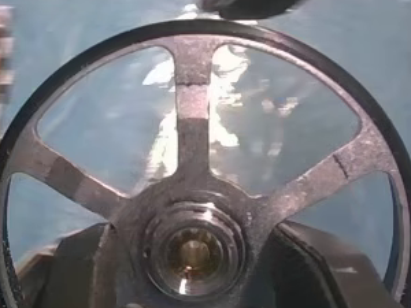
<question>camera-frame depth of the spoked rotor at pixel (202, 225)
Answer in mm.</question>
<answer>96</answer>
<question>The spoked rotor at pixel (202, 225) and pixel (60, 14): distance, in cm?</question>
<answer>32.6</answer>
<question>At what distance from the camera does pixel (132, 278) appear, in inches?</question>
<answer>3.7</answer>
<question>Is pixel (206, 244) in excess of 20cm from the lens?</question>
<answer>nope</answer>
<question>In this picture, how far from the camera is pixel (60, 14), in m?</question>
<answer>0.384</answer>
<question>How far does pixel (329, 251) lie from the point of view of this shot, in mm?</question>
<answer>81</answer>
